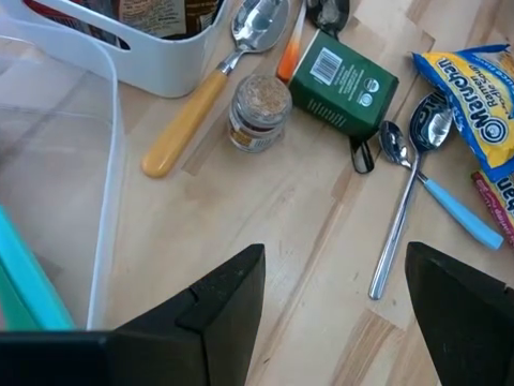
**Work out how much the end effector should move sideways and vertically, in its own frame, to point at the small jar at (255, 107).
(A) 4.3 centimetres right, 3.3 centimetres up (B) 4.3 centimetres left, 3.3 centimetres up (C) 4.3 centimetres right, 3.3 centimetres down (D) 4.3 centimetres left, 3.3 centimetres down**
B

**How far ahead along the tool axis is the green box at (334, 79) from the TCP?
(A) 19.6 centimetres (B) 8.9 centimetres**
A

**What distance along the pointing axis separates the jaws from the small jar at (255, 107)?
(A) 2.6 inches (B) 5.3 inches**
B

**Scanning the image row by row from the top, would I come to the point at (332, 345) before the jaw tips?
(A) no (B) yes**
A

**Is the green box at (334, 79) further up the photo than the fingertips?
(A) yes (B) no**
A

